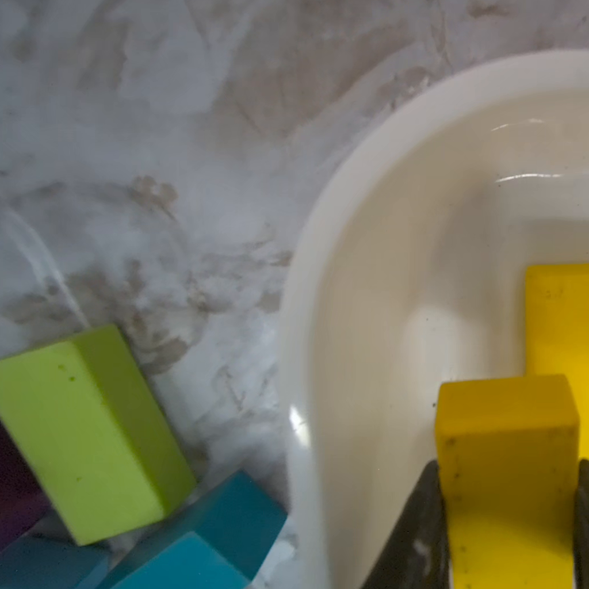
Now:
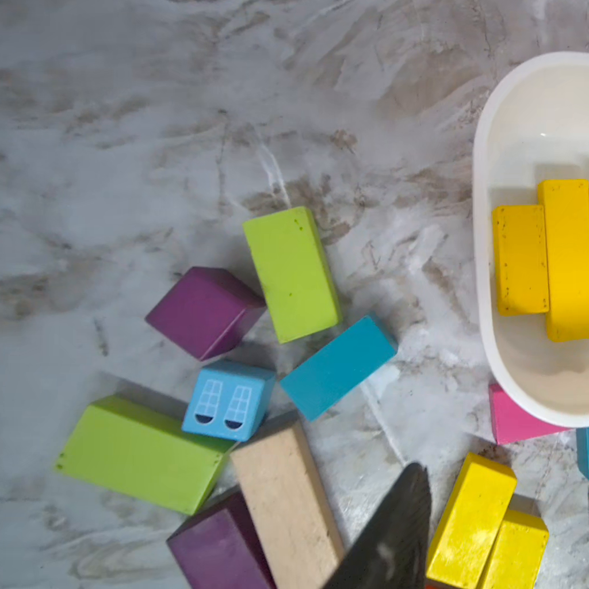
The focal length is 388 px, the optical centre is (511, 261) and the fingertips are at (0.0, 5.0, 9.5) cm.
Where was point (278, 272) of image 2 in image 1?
[51, 447]
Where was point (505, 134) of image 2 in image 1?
[458, 184]
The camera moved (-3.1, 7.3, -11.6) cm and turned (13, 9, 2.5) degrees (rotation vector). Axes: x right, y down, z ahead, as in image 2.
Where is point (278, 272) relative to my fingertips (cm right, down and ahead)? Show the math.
Same point in image 1: (51, 447)
Lens distortion: small
Without the rotation = (51, 447) rotated by (-13, -9, -2.5) degrees = (-240, 682)
Parallax in x = -240 − 278 = -518 px
Pixels from centre = -240 − 511 = -751 px
Depth = (focal length × move right − pixels from centre × move ahead) ÷ parallax = (388 × (-3.1) − (-751) × (-11.6)) ÷ (-518) = (-1202.8 − 8711.6) ÷ (-518) = -9914.4 ÷ (-518) = 19.1 cm
Right of the camera = (x − centre x) × depth ÷ focal length = (278 − 511) × 19.1 ÷ 388 = -11.5 cm
Down from the camera = (y − centre y) × depth ÷ focal length = (272 − 261) × 19.1 ÷ 388 = 0.5 cm
From the fingertips = (right, down, depth) − fingertips = (-11.5, 0.5, 19.1) − (0.0, 5.0, 9.5) = (-11.5, -4.5, 9.6) cm
Between the fingers? no
